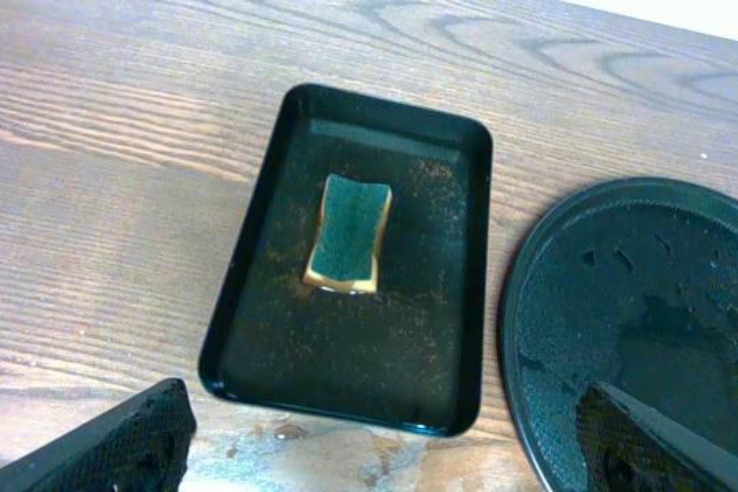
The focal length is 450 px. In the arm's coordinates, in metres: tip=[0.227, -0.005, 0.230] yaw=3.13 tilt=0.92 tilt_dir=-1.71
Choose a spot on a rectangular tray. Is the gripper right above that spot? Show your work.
Rectangular tray: pixel (383, 409)
Going straight down, the gripper lands at: (327, 443)
Offset right in the picture ≈ 0.039 m
Offset up in the picture ≈ 0.022 m
Picture right, in the arm's axes = (cos(yaw), sin(yaw)) = (cos(3.13), sin(3.13)) = (-1.000, 0.012)
Picture up, in the arm's axes = (-sin(yaw), cos(yaw)) = (-0.012, -1.000)
Move = offset right × picture right + offset up × picture up = 0.039 × (-1.000, 0.012) + 0.022 × (-0.012, -1.000) = (-0.039, -0.022) m
New position = tip + move = (0.227, -0.005) + (-0.039, -0.022) = (0.188, -0.027) m
Distance to move = √((-0.039)² + (-0.022)²) = 0.045 m
Lined up (within 0.02 m)? 0.045 ≥ 0.02, so no
